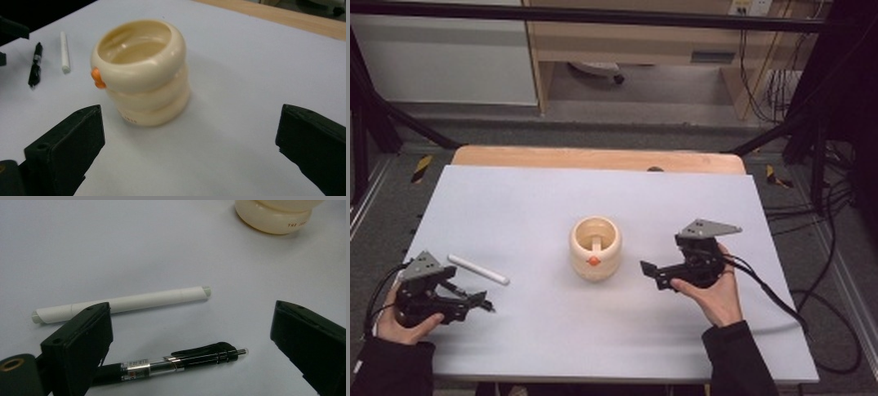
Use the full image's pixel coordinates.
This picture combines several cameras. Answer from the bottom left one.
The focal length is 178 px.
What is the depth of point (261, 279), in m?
0.194
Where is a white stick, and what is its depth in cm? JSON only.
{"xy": [123, 303], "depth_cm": 15.0}
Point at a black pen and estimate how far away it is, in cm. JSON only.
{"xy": [179, 360], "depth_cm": 12.9}
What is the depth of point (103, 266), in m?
0.183
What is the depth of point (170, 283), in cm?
17.9
